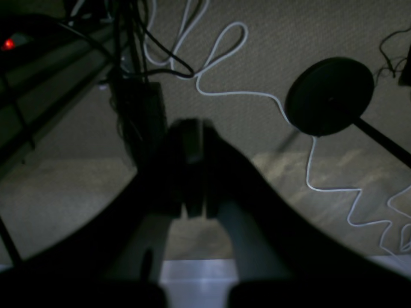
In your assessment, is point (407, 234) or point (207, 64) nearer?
point (207, 64)

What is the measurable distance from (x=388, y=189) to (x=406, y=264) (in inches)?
20.40

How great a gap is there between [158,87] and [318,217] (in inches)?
30.05

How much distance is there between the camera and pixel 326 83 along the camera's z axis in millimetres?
598

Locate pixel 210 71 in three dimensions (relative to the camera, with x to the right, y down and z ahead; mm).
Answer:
(11, -197, 565)

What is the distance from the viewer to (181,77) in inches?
22.22

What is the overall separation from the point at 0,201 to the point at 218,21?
0.852 meters

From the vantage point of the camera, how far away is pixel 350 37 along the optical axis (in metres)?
0.549

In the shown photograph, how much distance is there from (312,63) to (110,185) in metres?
0.665

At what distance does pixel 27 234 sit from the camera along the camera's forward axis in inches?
33.32

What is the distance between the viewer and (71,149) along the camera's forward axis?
651 mm

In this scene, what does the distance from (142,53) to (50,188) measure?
52.3 cm

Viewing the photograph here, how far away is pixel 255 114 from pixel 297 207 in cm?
43.1

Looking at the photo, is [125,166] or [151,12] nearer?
[151,12]

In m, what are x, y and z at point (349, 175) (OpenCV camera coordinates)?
(0.483, 0.071, 0.794)

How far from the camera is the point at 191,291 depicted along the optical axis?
0.959 m

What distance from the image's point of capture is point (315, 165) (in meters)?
0.760

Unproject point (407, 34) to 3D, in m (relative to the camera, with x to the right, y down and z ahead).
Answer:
(0.477, -0.283, 0.557)

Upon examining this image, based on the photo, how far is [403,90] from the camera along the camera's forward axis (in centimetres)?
64.0

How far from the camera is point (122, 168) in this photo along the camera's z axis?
70.2 cm

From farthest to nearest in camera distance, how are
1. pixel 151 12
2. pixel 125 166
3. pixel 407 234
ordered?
pixel 407 234
pixel 125 166
pixel 151 12

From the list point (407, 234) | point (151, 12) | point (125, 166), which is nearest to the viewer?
point (151, 12)
